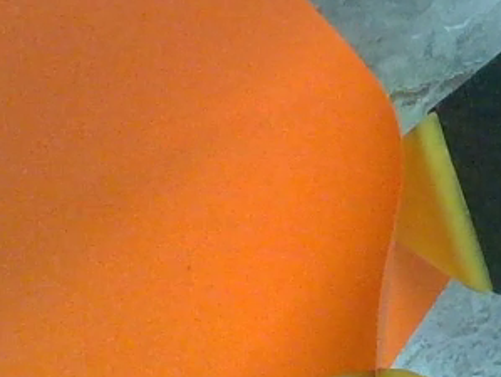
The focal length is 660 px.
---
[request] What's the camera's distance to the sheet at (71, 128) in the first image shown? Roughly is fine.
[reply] approx. 0.13 m
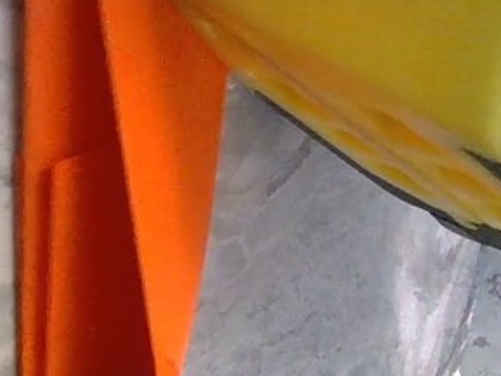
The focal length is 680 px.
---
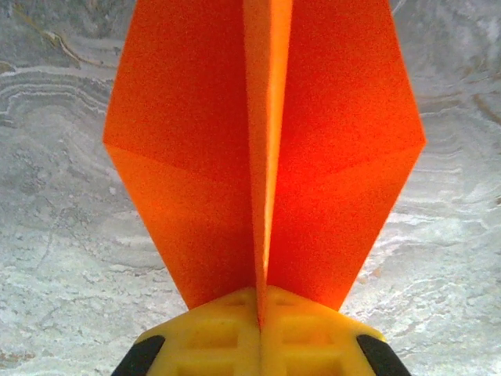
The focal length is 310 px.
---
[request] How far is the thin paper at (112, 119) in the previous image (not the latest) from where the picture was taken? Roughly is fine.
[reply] approx. 0.07 m
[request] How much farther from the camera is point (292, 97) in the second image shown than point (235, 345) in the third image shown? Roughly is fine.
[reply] 0.03 m
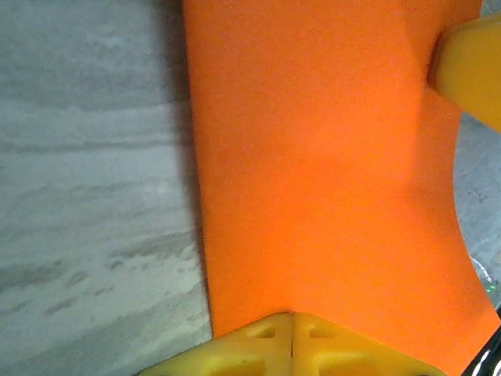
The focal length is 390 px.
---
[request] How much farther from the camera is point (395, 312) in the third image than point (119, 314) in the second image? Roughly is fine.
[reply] 0.06 m
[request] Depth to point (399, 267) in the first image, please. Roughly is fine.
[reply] approx. 0.15 m
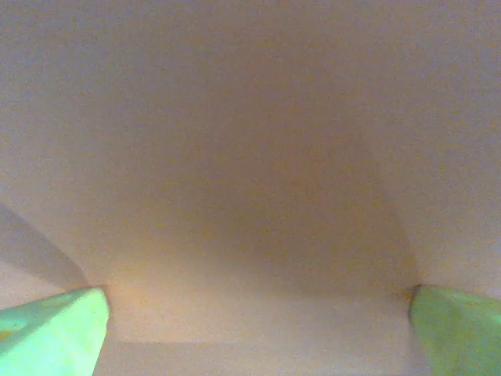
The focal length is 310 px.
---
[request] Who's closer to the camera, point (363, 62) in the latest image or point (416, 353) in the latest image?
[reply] point (363, 62) in the latest image
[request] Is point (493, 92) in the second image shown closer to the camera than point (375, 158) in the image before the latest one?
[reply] yes
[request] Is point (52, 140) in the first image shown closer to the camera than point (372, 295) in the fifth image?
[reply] no
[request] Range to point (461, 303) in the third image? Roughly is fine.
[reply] approx. 0.15 m
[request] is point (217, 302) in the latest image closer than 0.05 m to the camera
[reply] no
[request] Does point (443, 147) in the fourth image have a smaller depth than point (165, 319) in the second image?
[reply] no
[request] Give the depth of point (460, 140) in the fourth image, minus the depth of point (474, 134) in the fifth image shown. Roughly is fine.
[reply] 0.06 m
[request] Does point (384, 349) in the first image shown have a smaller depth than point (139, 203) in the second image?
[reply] no
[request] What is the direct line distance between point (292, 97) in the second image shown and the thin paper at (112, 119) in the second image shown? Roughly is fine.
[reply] approx. 0.03 m
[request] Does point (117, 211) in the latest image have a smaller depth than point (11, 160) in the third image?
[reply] yes
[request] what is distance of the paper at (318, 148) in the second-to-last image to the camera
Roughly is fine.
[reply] approx. 0.08 m
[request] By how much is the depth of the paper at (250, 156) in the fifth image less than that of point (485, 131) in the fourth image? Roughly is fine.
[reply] 0.06 m
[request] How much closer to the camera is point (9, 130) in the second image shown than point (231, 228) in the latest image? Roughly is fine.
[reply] 0.02 m
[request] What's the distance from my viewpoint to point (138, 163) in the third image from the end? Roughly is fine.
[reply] approx. 0.08 m
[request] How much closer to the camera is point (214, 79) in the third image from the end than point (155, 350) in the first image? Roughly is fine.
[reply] 0.06 m
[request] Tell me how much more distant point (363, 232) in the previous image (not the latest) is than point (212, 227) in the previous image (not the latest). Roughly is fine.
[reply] approx. 0.03 m
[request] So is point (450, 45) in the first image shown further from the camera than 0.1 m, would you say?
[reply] yes
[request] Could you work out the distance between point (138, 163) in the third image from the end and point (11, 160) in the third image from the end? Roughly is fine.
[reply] approx. 0.06 m
